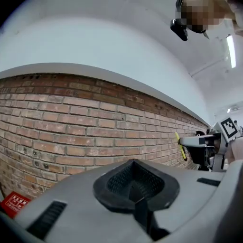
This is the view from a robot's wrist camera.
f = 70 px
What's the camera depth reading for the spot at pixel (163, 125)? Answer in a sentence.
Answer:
The spot at pixel (163, 125) has a depth from the camera of 25.0 inches.
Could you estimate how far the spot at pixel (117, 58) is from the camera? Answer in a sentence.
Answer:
The range from the camera to the spot at pixel (117, 58) is 16.7 inches.
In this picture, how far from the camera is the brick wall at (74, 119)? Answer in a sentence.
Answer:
The brick wall at (74, 119) sits 15.9 inches from the camera.
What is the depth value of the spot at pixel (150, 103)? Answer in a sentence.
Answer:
The camera's distance to the spot at pixel (150, 103) comes out to 24.9 inches.
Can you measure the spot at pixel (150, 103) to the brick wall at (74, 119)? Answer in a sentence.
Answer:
The direct distance between the spot at pixel (150, 103) and the brick wall at (74, 119) works out to 24.6 inches.
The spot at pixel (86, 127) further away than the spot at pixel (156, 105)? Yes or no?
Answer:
no
